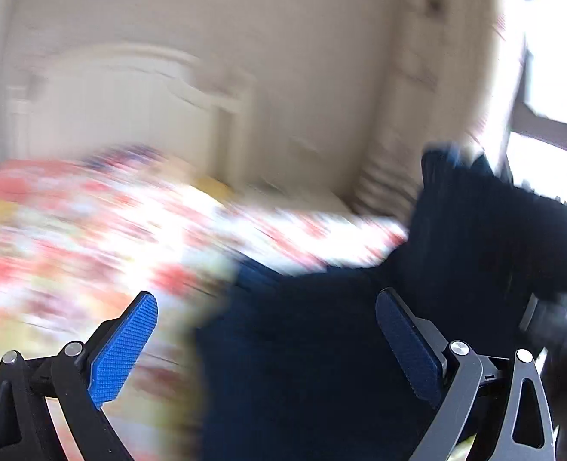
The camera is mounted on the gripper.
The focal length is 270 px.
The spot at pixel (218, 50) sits 1.027 metres from the camera.
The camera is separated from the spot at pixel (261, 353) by 0.271 metres.
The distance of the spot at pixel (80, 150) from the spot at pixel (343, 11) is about 1.601 metres.
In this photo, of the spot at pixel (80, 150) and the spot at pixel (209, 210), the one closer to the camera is the spot at pixel (209, 210).
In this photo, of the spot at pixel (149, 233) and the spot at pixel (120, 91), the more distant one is the spot at pixel (120, 91).
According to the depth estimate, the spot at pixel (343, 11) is 0.996 metres from the camera.
